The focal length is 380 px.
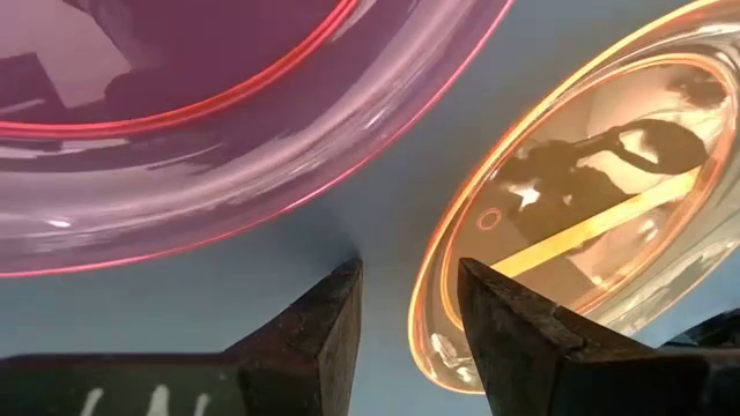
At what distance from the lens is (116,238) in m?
0.072

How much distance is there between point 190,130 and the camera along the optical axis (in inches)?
2.52

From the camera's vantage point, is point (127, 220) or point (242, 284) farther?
point (242, 284)

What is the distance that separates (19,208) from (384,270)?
77 mm

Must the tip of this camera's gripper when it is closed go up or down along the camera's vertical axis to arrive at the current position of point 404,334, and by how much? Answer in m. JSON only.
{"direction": "down", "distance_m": 0.022}

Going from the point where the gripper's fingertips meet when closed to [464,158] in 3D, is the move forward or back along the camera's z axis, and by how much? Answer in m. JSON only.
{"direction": "back", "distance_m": 0.022}

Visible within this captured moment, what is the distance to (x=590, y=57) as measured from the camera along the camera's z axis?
8.0cm

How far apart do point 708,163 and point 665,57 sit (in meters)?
0.059

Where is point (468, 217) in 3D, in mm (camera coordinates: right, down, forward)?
(26, 2, 102)

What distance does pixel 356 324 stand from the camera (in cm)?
9.9

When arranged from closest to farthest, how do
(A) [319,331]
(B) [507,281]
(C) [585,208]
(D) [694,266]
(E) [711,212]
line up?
1. (A) [319,331]
2. (B) [507,281]
3. (C) [585,208]
4. (E) [711,212]
5. (D) [694,266]

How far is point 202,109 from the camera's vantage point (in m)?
0.062

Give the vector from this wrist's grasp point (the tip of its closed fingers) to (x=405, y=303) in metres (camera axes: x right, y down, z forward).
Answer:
(0.000, 0.009, 0.005)

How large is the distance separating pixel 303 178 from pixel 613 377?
0.202ft

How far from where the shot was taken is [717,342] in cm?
24.3

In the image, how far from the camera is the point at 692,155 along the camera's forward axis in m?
0.119

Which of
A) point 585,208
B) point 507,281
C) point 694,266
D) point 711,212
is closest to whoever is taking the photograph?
point 507,281

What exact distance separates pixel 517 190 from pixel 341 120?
0.179ft

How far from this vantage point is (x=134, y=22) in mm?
52

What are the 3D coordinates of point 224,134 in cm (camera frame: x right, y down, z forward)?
(-2.7, -1.4, 6.7)

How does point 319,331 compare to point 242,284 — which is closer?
point 319,331

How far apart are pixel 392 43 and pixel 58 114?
0.054m

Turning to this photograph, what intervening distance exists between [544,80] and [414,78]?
31 millimetres

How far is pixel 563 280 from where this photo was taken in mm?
139

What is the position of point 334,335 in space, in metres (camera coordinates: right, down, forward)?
(-0.007, 0.022, 0.068)

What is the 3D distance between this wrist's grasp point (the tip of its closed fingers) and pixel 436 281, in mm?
11

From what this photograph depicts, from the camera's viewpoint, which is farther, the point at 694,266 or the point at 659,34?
the point at 694,266
